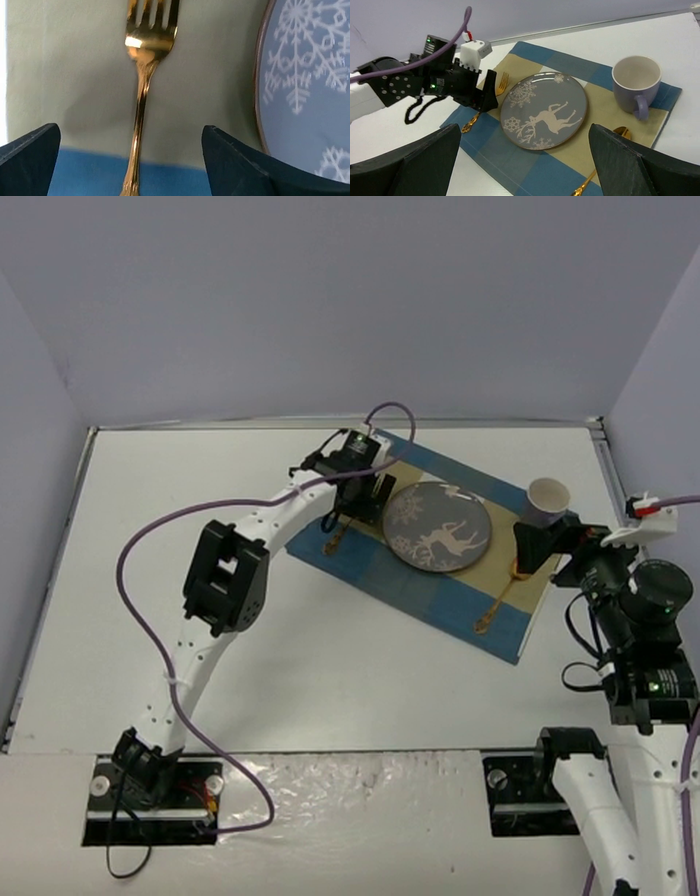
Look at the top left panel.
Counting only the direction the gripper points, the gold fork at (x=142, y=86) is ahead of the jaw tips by 0.019 meters.
